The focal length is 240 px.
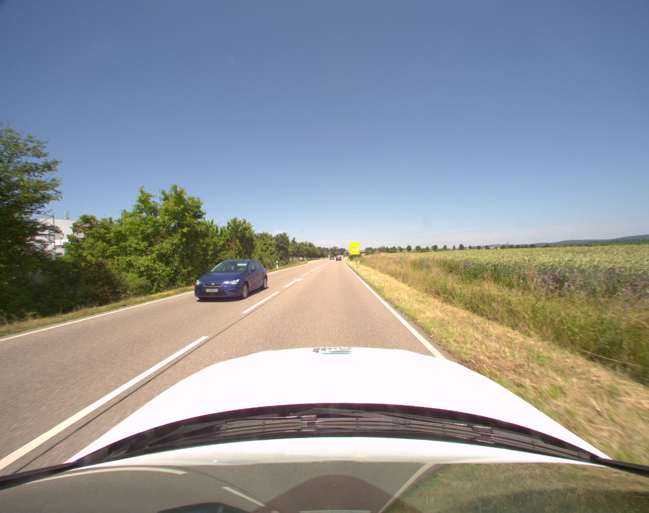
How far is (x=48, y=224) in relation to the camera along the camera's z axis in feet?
25.0

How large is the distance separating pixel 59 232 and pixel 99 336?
5511mm

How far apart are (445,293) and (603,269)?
4.01 metres

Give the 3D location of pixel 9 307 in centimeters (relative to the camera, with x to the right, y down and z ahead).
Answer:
(-889, 145, 676)

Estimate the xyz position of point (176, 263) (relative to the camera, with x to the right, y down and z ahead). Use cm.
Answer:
(-847, 45, 1351)

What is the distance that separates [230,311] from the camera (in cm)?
688

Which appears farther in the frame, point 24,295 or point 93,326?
point 24,295

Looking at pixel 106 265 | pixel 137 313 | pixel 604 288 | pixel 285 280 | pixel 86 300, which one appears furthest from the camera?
pixel 285 280

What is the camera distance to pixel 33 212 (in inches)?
284

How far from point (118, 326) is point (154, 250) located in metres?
11.2

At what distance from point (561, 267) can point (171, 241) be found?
1648 cm

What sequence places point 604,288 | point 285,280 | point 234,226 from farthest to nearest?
point 234,226 → point 285,280 → point 604,288

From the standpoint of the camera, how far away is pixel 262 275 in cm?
1102

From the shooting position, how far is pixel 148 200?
43.5 ft

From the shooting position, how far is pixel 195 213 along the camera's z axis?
1582 centimetres

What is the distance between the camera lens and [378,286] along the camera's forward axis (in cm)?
1171

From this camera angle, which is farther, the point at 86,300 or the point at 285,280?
the point at 285,280

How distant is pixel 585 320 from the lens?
4029mm

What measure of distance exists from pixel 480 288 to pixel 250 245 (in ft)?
73.6

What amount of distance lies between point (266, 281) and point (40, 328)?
23.6 feet

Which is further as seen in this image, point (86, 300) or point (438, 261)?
point (438, 261)

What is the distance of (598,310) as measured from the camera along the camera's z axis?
3.85 metres

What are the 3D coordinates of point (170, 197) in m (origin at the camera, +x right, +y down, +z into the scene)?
(-9.21, -3.28, 14.13)
